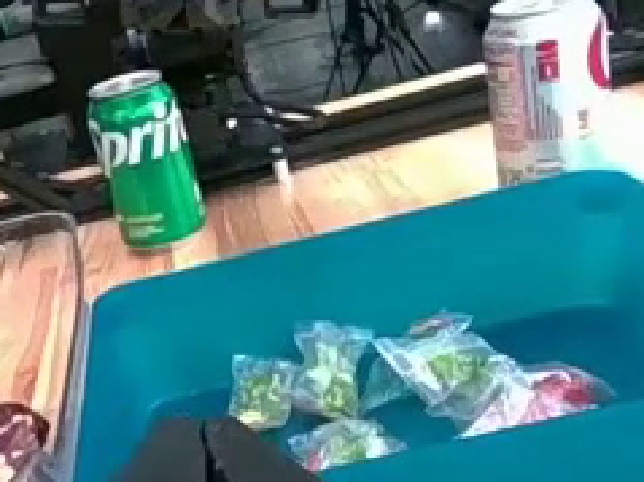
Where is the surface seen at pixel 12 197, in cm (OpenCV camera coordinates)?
(-26.5, -3.9, 72.3)

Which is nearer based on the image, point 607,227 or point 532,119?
point 607,227

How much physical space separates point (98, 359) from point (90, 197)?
0.387m

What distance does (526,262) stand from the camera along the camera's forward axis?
0.461 m

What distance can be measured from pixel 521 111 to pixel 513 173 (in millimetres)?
41

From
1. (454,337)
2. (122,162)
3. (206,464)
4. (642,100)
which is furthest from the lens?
(642,100)

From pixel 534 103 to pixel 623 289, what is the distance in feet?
0.472

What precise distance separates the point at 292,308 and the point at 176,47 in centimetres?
32.9

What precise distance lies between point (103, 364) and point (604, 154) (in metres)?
0.333

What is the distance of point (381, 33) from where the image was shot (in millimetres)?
3966

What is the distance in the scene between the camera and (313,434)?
1.216 ft

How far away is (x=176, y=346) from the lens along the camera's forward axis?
44.1 cm

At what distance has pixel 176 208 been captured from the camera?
63.1 cm

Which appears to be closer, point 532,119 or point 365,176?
point 532,119

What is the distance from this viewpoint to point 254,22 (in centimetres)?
62.0

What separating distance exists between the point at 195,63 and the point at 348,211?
183 mm

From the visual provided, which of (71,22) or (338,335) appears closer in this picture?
(338,335)

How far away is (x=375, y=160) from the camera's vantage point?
73.8cm

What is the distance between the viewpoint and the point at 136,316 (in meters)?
0.431

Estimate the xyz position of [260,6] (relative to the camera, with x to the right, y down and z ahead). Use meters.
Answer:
(-0.042, -0.151, 0.580)

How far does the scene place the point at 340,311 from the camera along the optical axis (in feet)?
1.481

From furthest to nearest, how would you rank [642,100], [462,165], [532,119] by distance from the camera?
1. [642,100]
2. [462,165]
3. [532,119]

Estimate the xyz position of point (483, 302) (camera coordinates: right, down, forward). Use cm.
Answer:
(7.7, 3.2, 46.3)
